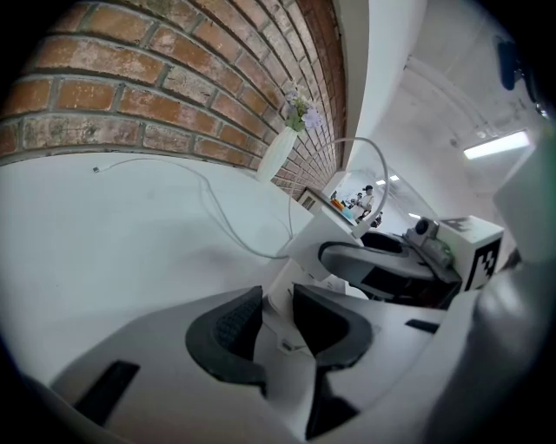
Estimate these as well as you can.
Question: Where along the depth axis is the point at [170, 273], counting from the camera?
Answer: 0.10 m

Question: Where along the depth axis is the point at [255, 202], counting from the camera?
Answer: 0.31 m

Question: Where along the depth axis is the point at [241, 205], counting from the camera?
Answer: 0.26 m

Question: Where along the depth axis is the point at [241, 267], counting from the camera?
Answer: 0.15 m

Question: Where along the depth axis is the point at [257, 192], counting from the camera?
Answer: 0.37 m

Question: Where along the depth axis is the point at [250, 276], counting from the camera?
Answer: 0.15 m

